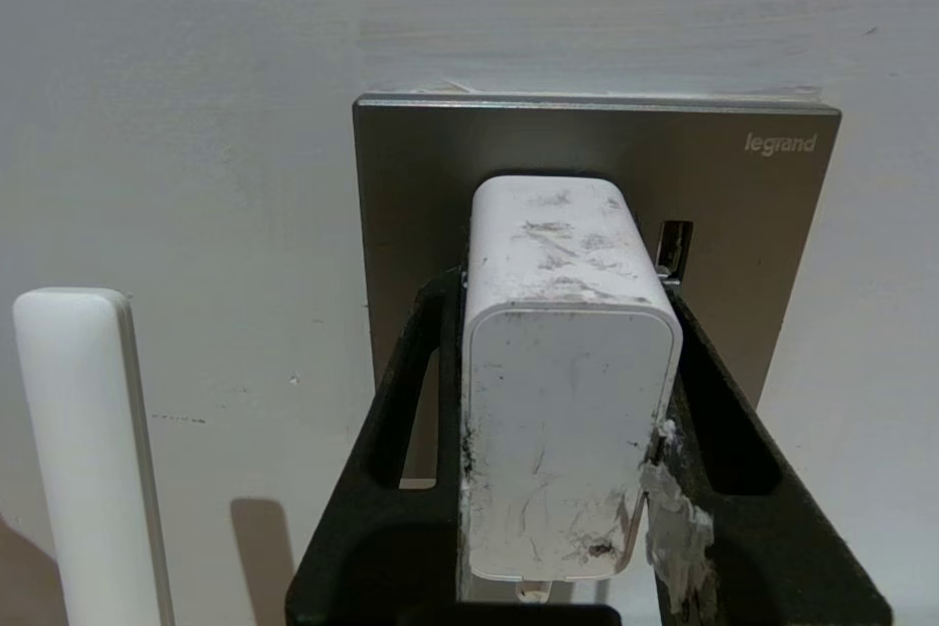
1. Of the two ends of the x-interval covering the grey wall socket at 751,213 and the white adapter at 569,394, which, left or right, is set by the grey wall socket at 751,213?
Right.
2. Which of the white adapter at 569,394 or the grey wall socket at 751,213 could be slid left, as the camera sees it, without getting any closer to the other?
The white adapter.
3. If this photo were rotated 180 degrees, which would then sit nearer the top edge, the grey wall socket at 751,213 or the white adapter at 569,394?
The white adapter.
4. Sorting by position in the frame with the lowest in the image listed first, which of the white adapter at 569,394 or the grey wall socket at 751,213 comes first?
The white adapter.
